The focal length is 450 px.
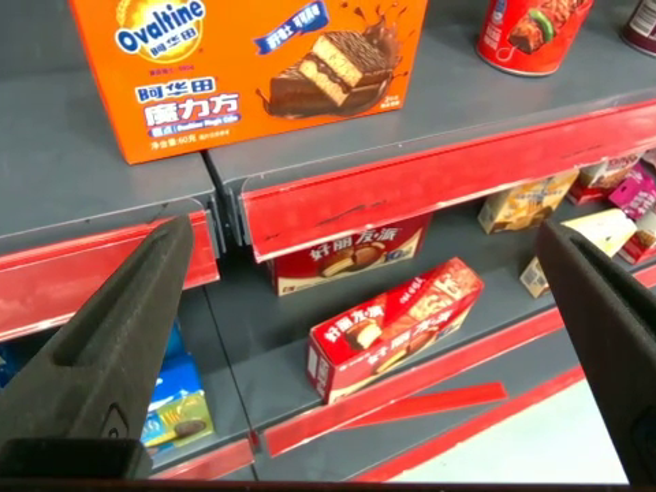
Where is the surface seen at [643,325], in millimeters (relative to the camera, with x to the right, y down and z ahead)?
(62, 16, 87)

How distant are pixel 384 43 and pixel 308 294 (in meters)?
0.491

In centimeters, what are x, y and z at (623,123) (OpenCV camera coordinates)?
(23.0, -9.5, 34.0)

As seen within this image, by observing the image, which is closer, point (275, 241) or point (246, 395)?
point (275, 241)

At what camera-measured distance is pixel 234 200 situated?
0.797 feet

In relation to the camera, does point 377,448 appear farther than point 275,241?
Yes

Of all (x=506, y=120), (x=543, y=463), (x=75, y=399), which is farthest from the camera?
(x=543, y=463)

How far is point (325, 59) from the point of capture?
9.72 inches

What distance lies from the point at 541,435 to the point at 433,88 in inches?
46.40

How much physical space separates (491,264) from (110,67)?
68.8 centimetres

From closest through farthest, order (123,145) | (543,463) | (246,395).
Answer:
(123,145)
(246,395)
(543,463)

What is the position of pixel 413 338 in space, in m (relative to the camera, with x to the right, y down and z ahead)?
(0.111, 0.120, 0.579)

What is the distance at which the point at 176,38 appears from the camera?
0.208m

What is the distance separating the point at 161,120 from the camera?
0.234 metres

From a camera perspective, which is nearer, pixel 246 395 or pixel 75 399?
pixel 75 399

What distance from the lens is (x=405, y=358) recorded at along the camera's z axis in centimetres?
62.2

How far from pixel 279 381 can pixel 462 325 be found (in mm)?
290

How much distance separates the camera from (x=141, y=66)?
0.210 m

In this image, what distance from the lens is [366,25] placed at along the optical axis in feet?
0.792

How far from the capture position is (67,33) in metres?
0.329

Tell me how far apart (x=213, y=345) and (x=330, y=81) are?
477 millimetres

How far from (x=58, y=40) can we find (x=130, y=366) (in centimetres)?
33.2

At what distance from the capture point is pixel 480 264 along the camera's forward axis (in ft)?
2.504
